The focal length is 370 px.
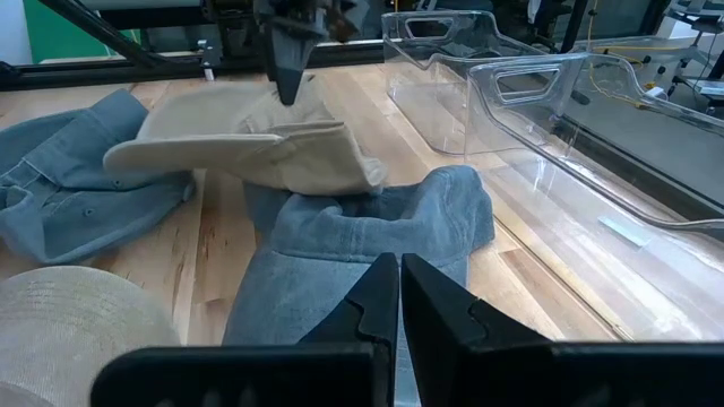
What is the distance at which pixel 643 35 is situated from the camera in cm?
267.5

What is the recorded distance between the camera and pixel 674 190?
33.2 centimetres

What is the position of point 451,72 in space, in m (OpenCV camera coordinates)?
(0.077, -0.124, 0.343)

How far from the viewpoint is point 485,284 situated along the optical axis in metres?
0.266

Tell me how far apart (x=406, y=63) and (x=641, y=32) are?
3.181 m

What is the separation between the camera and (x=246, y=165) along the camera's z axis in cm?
27.1

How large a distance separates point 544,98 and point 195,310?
15.10 inches

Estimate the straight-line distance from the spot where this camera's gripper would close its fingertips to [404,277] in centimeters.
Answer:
1.8

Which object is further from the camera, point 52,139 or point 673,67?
point 673,67

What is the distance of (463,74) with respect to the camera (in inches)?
12.91

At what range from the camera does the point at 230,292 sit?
25.7 centimetres

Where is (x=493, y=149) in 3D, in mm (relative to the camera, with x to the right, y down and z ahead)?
(141, -63, 416)

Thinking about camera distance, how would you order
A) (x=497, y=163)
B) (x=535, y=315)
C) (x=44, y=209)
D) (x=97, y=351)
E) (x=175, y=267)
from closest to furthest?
(x=97, y=351) < (x=535, y=315) < (x=175, y=267) < (x=44, y=209) < (x=497, y=163)

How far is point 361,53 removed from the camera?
0.698 m

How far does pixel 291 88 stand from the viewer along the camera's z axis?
36.9 cm

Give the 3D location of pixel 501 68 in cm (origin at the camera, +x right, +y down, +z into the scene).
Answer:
(11.8, -12.2, 32.6)

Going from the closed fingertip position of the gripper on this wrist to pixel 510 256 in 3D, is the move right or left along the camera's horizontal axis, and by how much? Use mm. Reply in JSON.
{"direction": "right", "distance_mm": 100}

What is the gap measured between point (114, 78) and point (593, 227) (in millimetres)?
700

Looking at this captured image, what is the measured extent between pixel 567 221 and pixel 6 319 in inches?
15.12

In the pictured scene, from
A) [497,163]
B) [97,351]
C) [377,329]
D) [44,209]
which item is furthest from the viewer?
[497,163]

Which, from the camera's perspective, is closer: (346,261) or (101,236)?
(346,261)

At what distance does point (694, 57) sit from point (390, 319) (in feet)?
11.495

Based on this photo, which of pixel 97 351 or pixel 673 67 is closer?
pixel 97 351

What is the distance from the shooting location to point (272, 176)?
0.275m

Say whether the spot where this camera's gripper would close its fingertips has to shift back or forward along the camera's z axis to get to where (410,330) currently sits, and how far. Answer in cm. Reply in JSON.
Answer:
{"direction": "back", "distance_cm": 1.9}

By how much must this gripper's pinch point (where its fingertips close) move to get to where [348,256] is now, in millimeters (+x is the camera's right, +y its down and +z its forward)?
(-22, 11, 103)

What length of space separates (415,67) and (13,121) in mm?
518
